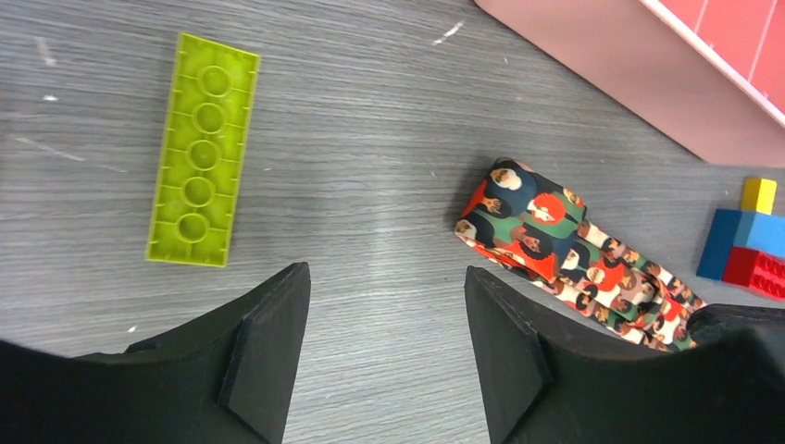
- Once the photo is flipped left to right, which side of the frame holds the red block at (756, 268), left or right?
A. right B. left
- B
- If fog creeps into the image from the bottom edge, which of the red block at (756, 268) or the wooden block at (759, 187) is swallowed first?
A. the red block B. the wooden block
- A
